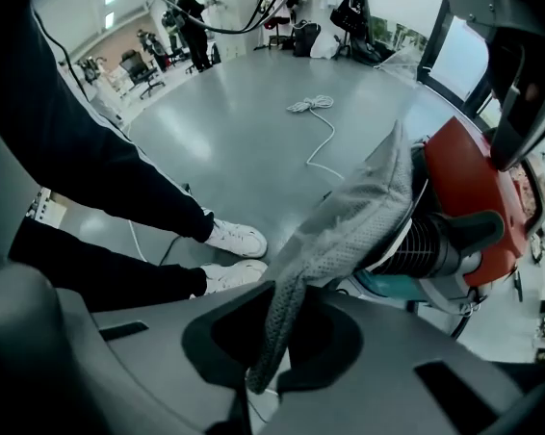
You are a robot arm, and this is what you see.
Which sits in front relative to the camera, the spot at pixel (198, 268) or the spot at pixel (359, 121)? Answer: spot at pixel (198, 268)
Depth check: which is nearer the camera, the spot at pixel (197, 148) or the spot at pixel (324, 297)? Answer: spot at pixel (324, 297)
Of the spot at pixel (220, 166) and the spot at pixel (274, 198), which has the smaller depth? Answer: spot at pixel (274, 198)
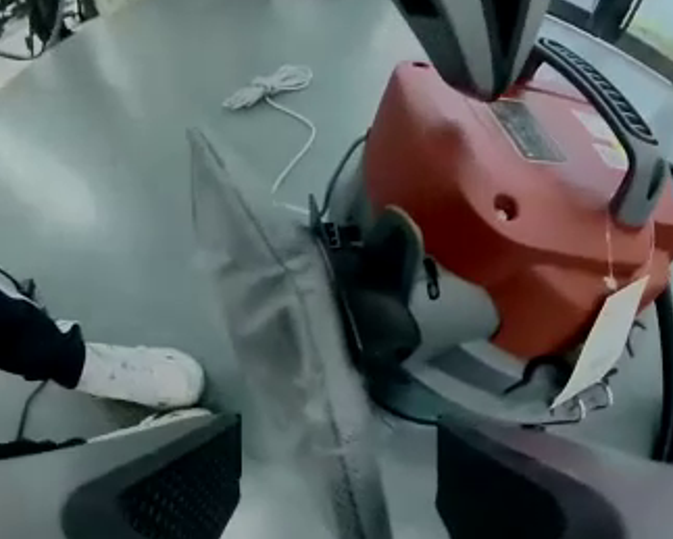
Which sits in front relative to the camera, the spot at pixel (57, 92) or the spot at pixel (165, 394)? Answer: spot at pixel (165, 394)
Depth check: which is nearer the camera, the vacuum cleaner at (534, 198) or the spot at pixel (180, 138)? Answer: vacuum cleaner at (534, 198)
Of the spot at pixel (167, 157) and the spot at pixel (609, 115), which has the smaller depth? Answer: spot at pixel (609, 115)
